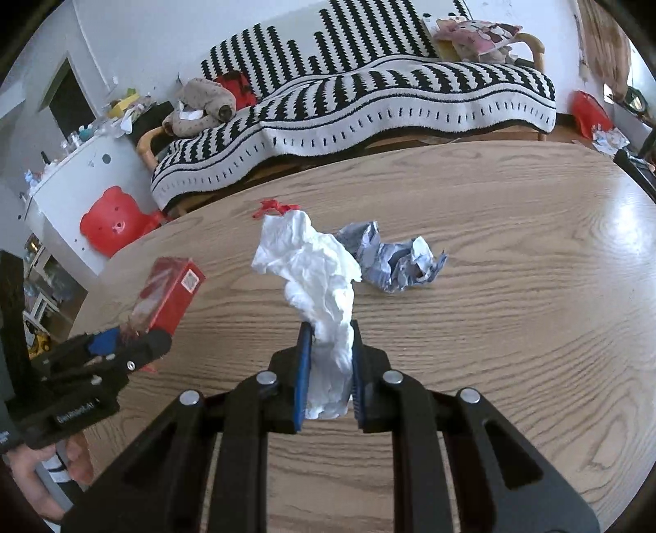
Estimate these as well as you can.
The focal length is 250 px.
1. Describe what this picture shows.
A black gripper holds a crumpled white tissue over a round wooden table, with a second gripper holding a red box at the left and a sofa covered in black and white cloth behind.
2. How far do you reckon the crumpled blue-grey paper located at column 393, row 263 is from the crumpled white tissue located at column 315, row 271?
Roughly 6.4 centimetres
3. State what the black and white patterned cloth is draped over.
The black and white patterned cloth is draped over a sofa with wooden arms.
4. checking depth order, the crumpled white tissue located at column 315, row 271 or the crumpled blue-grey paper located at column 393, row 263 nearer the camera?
The crumpled white tissue
